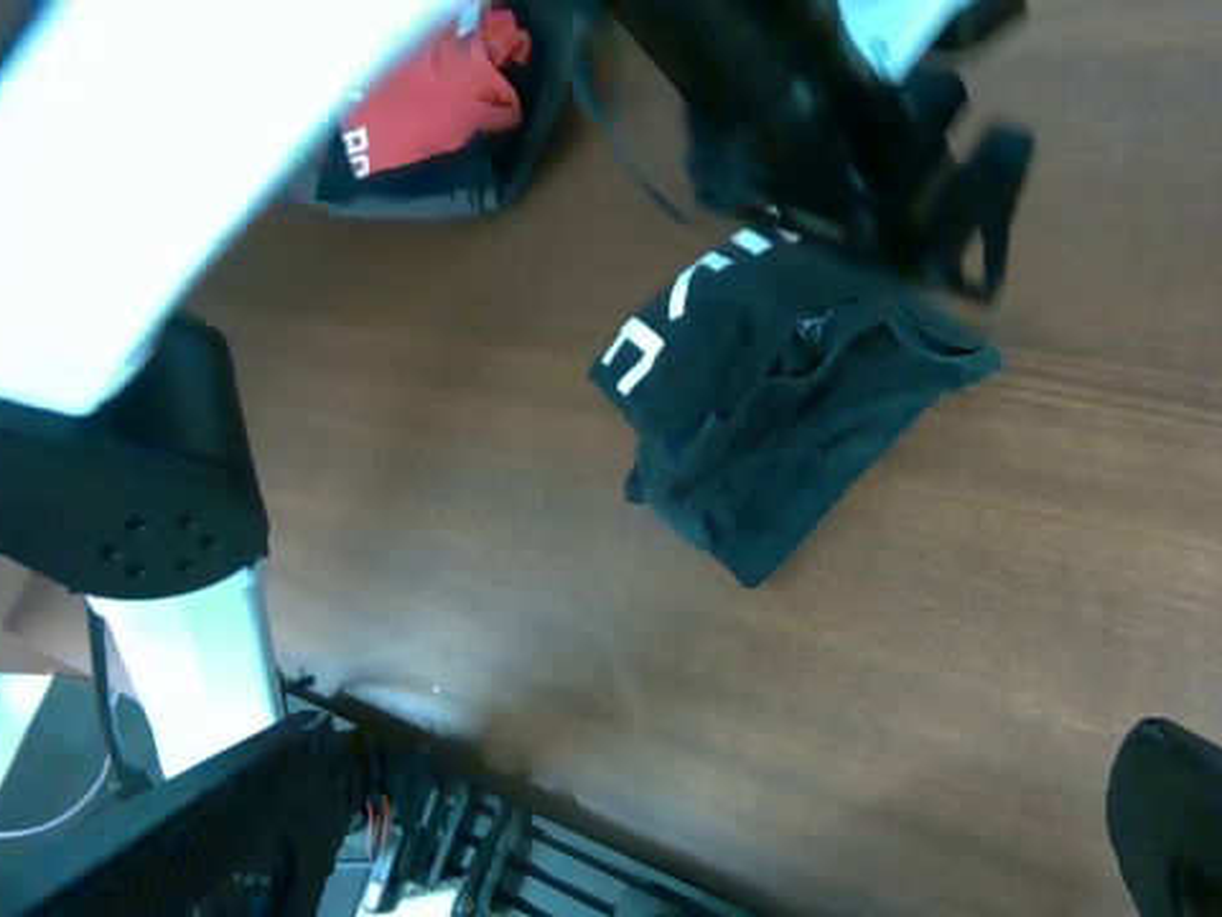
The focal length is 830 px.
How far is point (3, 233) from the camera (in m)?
0.201
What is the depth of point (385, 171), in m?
0.773
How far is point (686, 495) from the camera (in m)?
0.513
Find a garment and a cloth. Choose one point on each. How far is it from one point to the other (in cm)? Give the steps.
Garment: at (782, 360), depth: about 51.8 cm
Cloth: at (444, 100), depth: about 72.7 cm
Difference in the image plane: about 38.2 cm
Depth difference = 72.7 - 51.8 = 20.9 cm
Total distance = sqrt(difference in the image plane^2 + depth difference^2) = sqrt(38.2^2 + 20.9^2) = 43.5 cm
